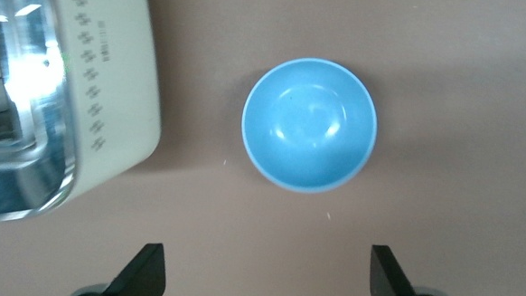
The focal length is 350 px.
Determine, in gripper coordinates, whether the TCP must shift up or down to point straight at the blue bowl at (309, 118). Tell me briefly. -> You'd move up.
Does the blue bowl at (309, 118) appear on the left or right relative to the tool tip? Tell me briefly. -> Easy: right.
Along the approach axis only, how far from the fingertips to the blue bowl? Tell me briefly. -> 9.1 inches forward.
